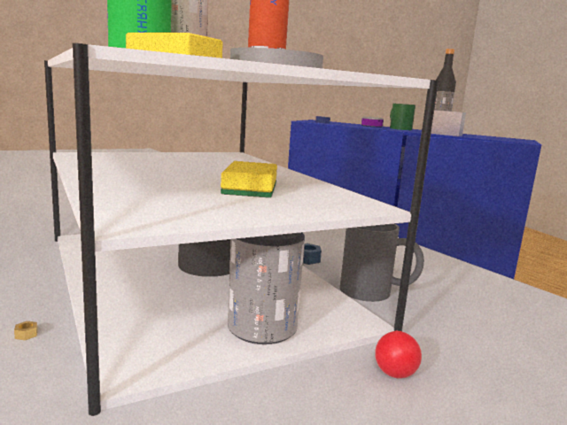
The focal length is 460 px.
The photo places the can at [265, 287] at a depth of 44.3 cm.
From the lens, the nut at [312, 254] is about 71.0 cm away.
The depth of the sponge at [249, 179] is 49.8 cm.
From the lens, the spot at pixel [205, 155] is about 78.4 cm away.
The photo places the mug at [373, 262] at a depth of 58.4 cm.
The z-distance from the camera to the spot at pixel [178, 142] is 390.5 cm.
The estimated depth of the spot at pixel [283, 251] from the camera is 43.8 cm.
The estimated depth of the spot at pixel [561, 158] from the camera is 388.8 cm.
